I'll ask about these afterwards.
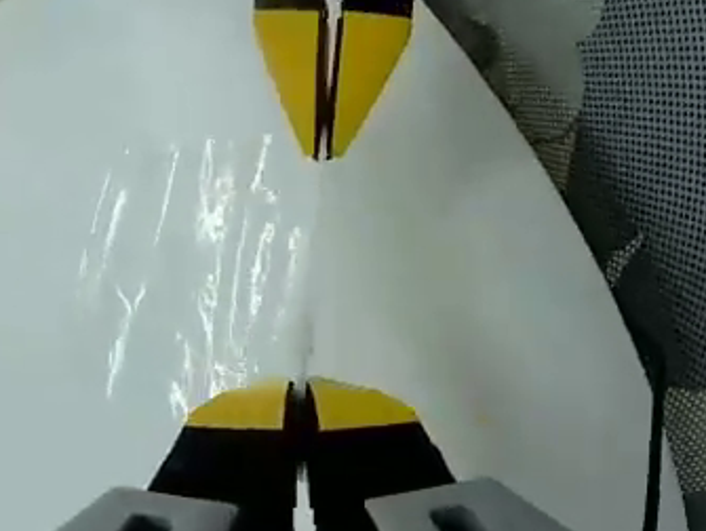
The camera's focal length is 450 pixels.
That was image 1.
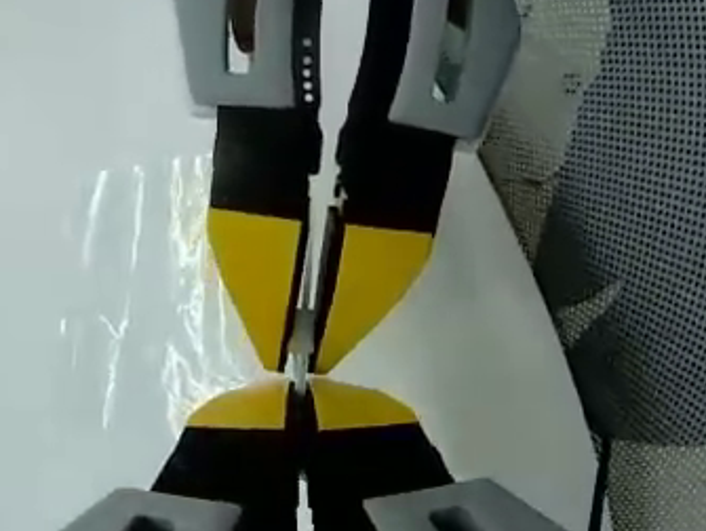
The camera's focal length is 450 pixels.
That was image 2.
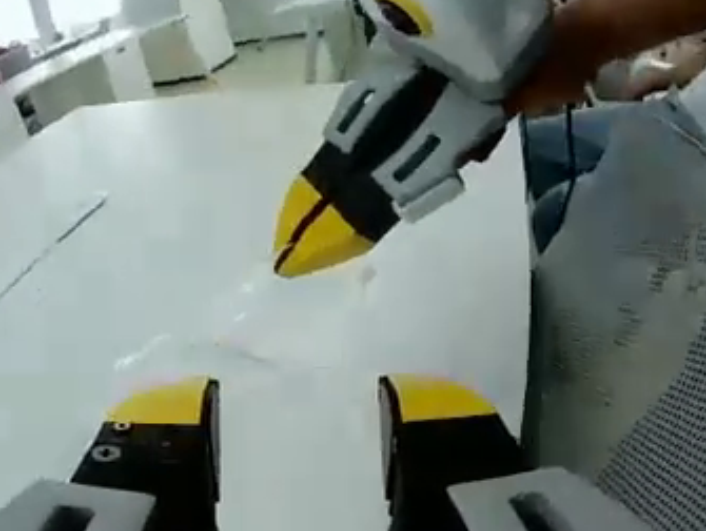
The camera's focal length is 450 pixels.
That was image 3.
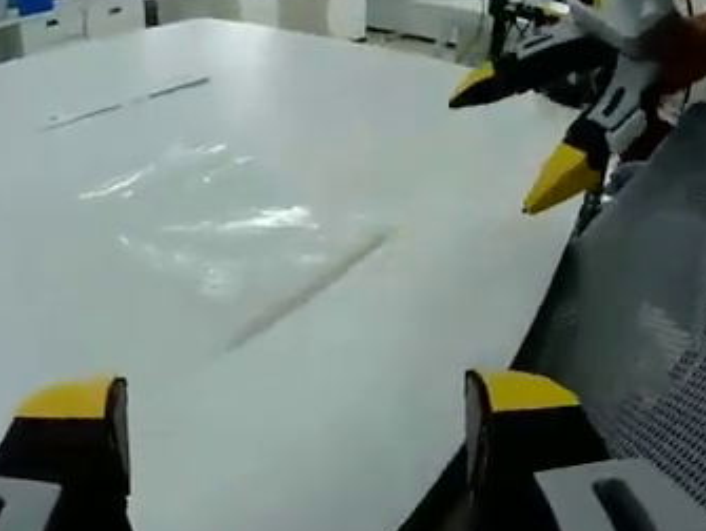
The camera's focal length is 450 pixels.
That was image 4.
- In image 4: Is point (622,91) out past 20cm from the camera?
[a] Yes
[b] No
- a
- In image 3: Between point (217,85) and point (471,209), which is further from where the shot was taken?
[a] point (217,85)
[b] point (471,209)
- a
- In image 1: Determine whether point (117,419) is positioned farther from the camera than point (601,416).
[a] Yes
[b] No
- a
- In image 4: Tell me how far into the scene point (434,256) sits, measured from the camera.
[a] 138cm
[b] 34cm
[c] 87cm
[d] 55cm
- b
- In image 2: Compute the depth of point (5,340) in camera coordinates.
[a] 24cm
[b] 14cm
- a
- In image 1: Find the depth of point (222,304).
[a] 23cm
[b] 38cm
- a
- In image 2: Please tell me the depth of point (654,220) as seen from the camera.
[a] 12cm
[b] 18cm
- b
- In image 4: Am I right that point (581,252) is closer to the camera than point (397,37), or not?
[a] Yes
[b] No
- a
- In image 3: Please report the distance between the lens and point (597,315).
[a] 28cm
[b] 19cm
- a
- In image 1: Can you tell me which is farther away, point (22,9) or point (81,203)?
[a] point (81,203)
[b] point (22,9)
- b
